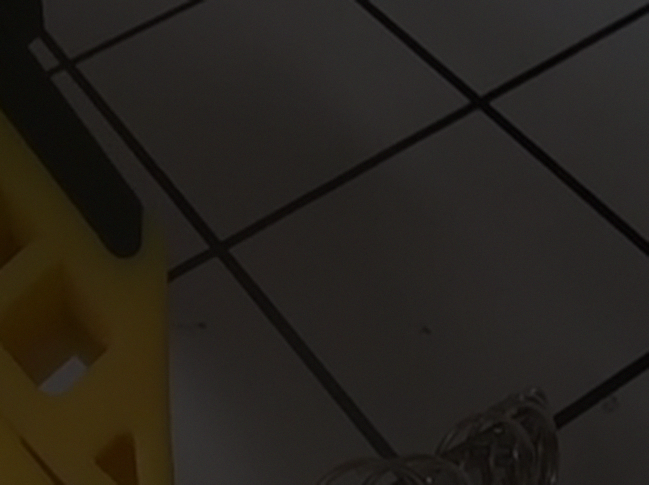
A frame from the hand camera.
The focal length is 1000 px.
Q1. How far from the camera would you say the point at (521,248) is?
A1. About 299 millimeters.

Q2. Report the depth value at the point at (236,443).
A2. About 260 millimeters.

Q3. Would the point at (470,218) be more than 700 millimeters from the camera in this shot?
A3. No.

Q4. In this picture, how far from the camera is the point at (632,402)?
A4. About 268 millimeters.

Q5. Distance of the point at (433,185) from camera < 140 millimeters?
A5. No.

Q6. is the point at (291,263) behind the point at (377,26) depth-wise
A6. No.

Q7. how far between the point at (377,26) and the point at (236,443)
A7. About 166 millimeters.

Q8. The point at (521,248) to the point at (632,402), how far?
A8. About 56 millimeters.

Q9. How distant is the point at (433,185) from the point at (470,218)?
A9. About 17 millimeters.

